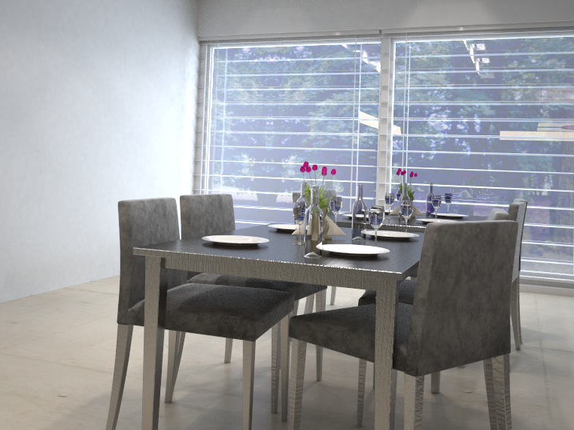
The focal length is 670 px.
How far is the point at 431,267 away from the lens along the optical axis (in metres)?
1.69

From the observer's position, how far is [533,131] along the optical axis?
17.7 ft

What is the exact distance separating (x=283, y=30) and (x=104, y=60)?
178 cm

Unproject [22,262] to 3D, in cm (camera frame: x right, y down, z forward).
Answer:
(-168, 30, 422)

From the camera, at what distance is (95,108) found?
4791mm

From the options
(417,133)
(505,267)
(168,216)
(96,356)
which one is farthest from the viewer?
(417,133)

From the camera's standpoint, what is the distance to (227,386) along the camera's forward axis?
2759 mm

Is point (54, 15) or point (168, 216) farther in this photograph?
point (54, 15)

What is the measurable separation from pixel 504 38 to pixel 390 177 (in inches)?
58.5

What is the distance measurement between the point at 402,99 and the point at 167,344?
332cm

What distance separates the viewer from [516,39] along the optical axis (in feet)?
17.7

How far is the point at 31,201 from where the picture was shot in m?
4.25

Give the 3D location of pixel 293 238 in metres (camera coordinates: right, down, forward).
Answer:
(0.02, 0.08, 2.39)

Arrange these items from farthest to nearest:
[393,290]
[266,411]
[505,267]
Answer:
[266,411]
[505,267]
[393,290]

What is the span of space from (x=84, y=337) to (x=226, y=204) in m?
1.10

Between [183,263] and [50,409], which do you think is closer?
[183,263]

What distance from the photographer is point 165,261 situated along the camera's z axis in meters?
1.95

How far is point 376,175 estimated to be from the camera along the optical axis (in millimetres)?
5852

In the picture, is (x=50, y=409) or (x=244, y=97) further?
(x=244, y=97)

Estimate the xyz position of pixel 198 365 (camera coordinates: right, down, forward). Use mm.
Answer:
(-393, 660, 3009)

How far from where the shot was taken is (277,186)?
6166mm

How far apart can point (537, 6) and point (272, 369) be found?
159 inches

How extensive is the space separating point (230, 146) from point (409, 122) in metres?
1.66
